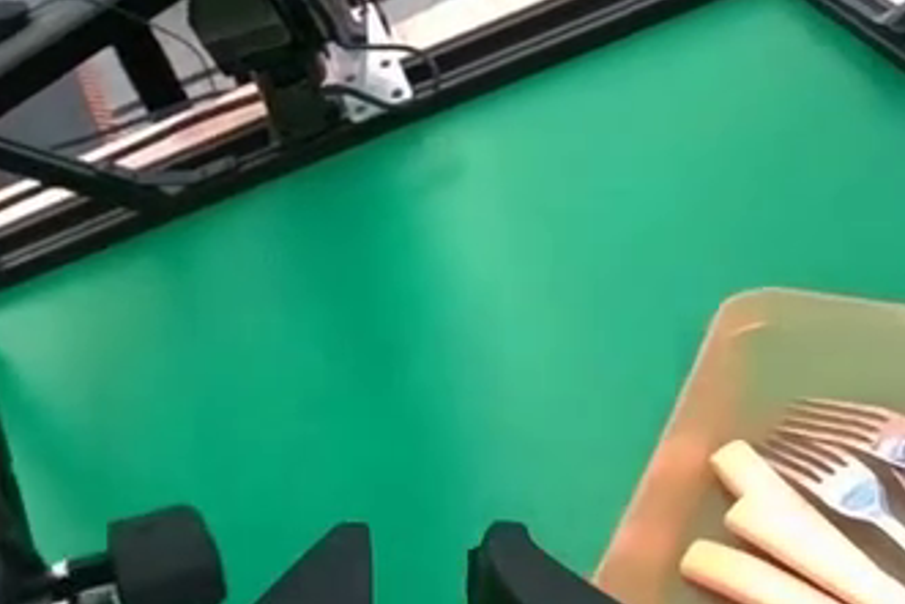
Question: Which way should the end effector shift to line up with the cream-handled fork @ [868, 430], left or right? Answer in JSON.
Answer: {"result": "right"}

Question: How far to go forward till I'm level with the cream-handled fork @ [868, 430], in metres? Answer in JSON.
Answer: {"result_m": 0.255}

